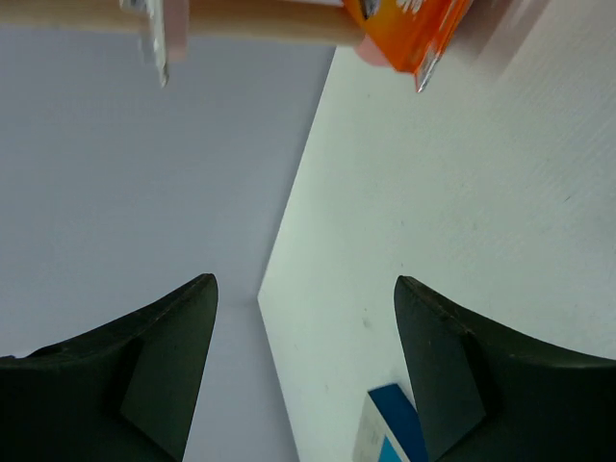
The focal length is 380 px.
Q: Looking at this photo, what's the depth of the spot at column 135, row 146? [m]
A: 0.468 m
Q: what is distance of the spot at column 349, row 133 to the camera
[m]
A: 0.414 m
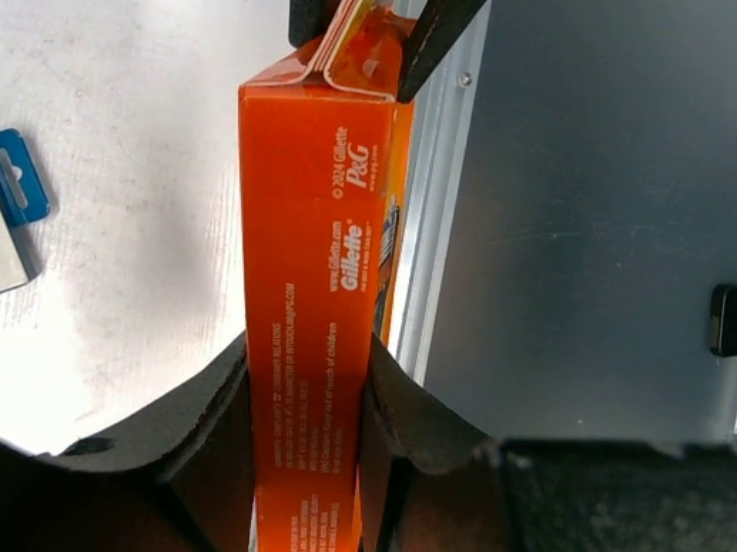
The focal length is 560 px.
Q: Looking at this photo, what's the depth of the spot at column 67, row 110? [m]
A: 0.316 m
Q: what is distance of the spot at column 472, row 290 to the camera
[m]
A: 0.463 m
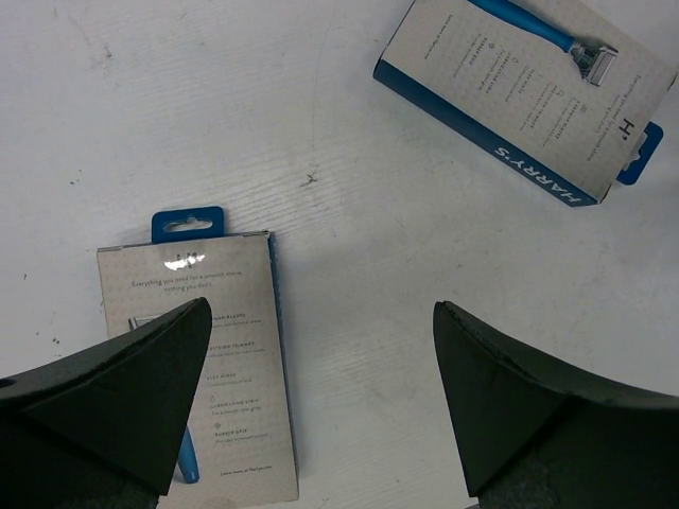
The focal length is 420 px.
Q: Looking at this photo, what's the depth of the spot at column 504, row 83? [m]
A: 0.285 m
Q: what is distance of the spot at column 273, row 181 to the camera
[m]
A: 0.309 m
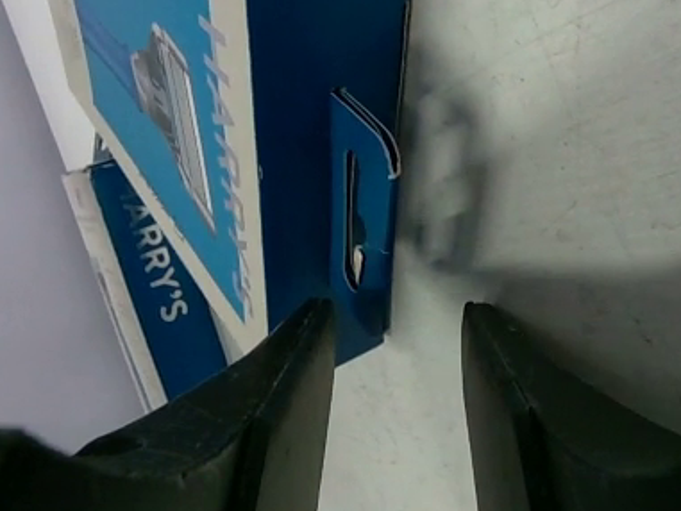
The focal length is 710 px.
Q: Looking at this photo, what's the depth of the spot at column 537, row 440? [m]
A: 0.076 m
Q: what is distance of the spot at column 134, row 18 to the camera
[m]
A: 0.180 m
